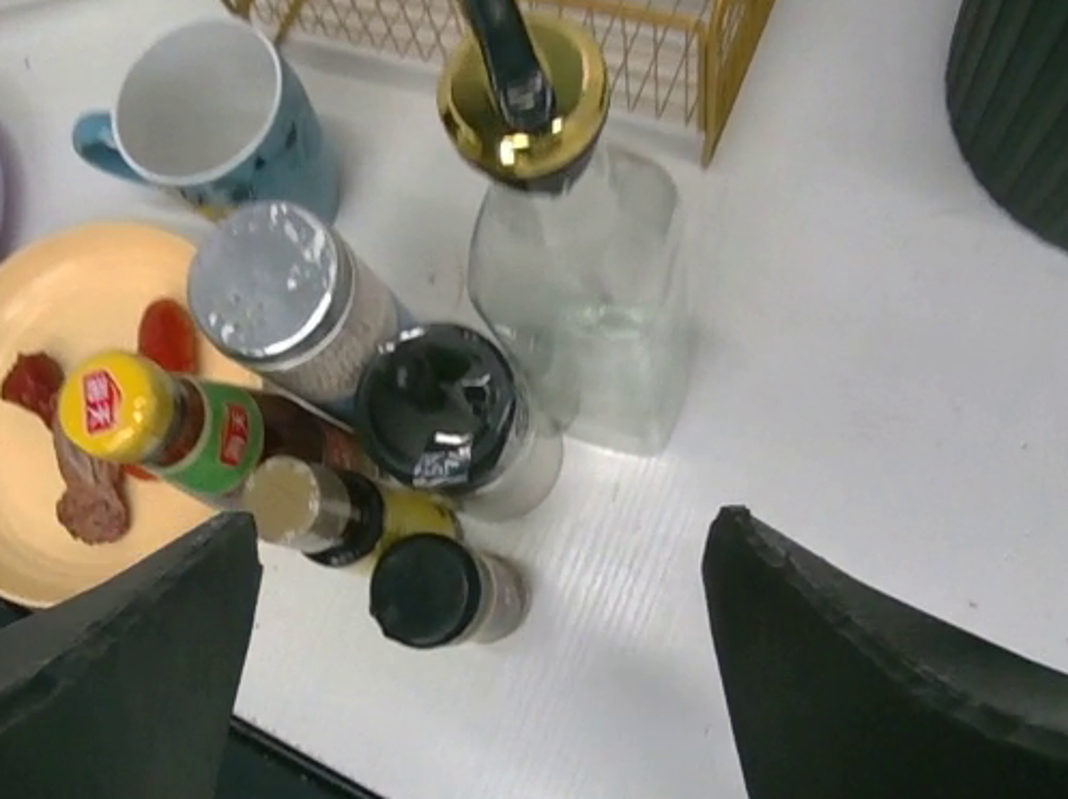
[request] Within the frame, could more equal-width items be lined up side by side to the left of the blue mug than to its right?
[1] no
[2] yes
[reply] [1]
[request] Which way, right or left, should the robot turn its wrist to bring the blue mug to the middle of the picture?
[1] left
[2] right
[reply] [1]
